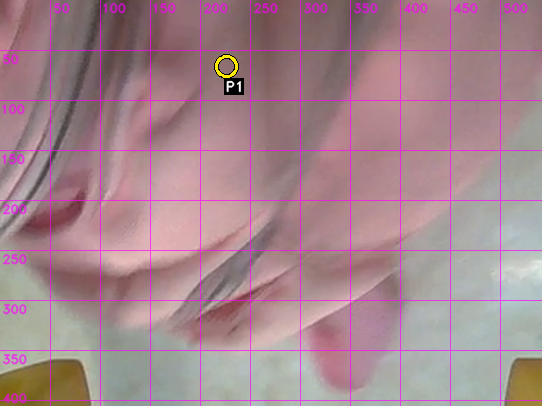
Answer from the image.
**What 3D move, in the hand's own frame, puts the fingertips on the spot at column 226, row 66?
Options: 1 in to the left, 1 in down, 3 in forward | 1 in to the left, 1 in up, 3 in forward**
1 in to the left, 1 in up, 3 in forward

